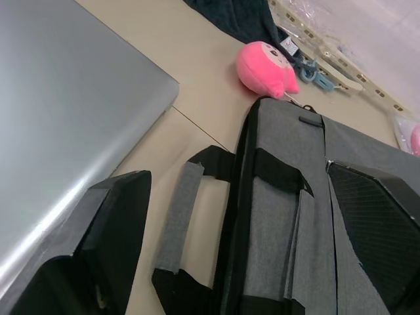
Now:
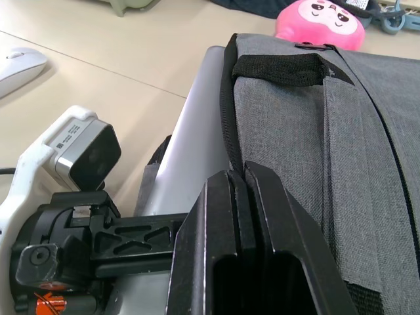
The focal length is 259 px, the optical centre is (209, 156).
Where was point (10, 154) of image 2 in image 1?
out of view
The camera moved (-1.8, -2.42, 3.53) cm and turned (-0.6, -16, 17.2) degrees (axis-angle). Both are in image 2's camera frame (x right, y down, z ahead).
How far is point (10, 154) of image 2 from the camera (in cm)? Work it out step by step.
Match in image 1: out of view, so can't triangulate
Depth ≈ 23.5 cm
